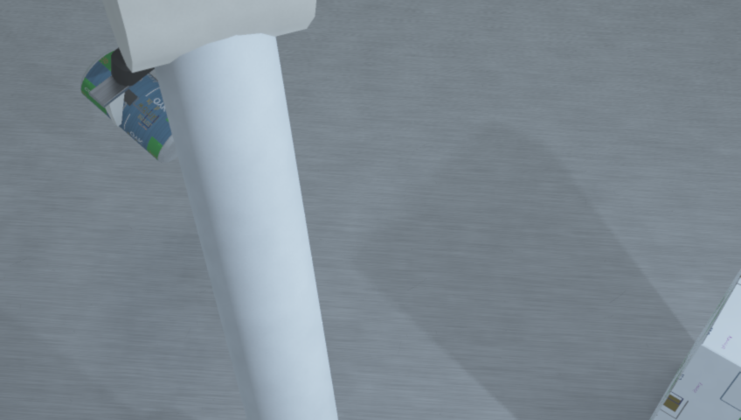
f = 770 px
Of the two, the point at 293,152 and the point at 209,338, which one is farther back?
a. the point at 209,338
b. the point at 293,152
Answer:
a
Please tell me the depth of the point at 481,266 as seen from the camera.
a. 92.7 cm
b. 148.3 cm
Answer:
a
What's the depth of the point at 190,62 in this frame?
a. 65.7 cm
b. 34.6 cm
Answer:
b
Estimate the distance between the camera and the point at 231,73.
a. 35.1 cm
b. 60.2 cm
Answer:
a
